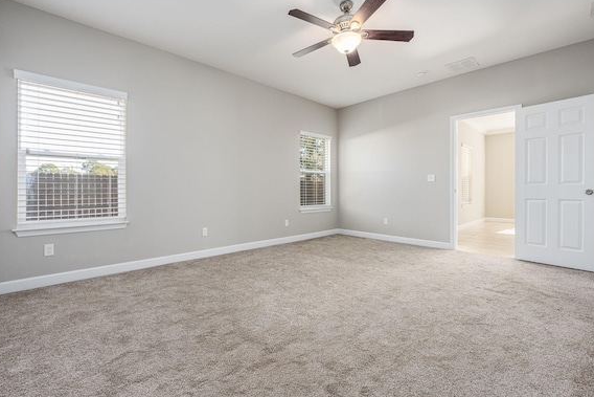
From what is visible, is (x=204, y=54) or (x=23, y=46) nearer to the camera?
(x=23, y=46)

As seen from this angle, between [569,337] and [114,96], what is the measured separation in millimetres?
4807

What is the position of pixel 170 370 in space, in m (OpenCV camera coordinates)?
(-0.70, 0.96, 1.63)

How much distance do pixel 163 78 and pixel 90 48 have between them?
2.64 feet

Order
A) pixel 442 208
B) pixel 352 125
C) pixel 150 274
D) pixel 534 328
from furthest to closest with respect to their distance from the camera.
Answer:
pixel 352 125, pixel 442 208, pixel 150 274, pixel 534 328

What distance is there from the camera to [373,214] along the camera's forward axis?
577 centimetres

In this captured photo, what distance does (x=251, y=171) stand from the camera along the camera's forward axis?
15.9 feet

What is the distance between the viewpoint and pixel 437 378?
153 cm

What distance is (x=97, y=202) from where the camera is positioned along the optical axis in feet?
11.1

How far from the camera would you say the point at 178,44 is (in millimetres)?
3649

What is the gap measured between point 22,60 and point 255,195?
10.4ft

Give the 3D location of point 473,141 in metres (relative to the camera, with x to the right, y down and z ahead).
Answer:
(4.82, -1.55, 7.69)

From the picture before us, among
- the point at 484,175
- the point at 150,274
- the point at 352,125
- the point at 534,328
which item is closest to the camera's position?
the point at 534,328

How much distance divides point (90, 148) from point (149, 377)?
2794 millimetres

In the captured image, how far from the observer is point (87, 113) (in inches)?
129

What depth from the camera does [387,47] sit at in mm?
3592

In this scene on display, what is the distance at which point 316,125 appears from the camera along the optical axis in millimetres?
5957

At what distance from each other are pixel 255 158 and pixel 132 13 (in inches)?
98.5

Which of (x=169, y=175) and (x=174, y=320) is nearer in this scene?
(x=174, y=320)

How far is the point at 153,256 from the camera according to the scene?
378cm

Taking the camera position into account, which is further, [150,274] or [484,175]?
[484,175]

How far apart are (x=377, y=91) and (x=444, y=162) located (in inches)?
70.7

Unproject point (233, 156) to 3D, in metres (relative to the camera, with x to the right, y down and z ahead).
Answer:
(-1.01, -0.68, 4.61)
